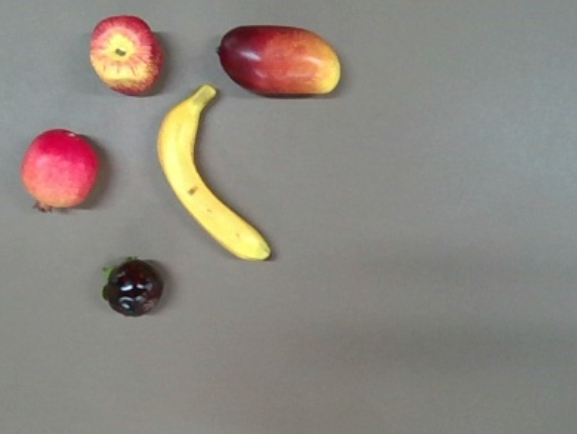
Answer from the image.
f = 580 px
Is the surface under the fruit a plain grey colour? Yes, it's plain grey
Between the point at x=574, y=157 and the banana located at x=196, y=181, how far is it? Approx. 0.402 meters.
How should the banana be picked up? Gently around its middle, without squeezing hard
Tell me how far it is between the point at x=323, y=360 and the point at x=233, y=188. Approx. 0.218 meters.
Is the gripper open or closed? The gripper isn't visible
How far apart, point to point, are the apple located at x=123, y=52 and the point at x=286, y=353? Approx. 0.360 meters.
